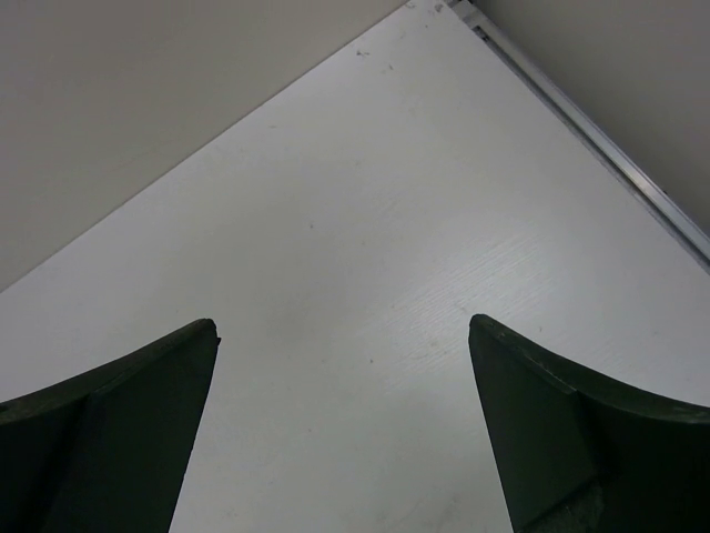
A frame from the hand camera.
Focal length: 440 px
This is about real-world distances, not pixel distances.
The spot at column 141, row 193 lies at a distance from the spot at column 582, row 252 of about 488 millimeters.
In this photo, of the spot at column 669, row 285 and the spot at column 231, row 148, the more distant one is the spot at column 231, row 148.
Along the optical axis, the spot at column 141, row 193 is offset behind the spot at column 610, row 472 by 458 millimeters.
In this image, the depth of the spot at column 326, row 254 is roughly 450 millimeters.
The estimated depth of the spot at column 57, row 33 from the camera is 344 millimeters.
